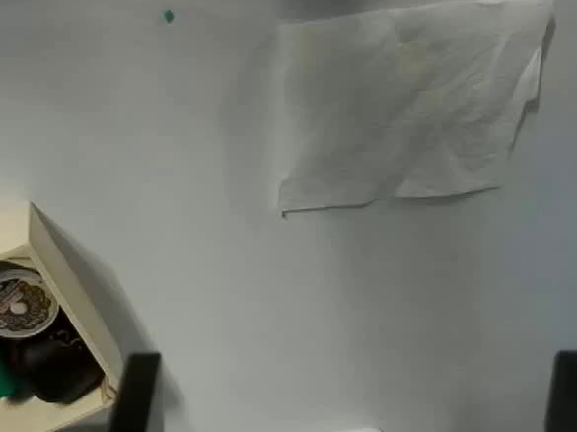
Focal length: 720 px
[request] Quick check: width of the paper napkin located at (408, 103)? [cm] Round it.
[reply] 13 cm
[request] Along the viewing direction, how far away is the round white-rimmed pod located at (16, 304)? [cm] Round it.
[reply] 44 cm
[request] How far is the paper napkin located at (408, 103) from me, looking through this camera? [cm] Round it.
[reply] 48 cm
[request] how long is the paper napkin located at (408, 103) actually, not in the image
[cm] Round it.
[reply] 19 cm
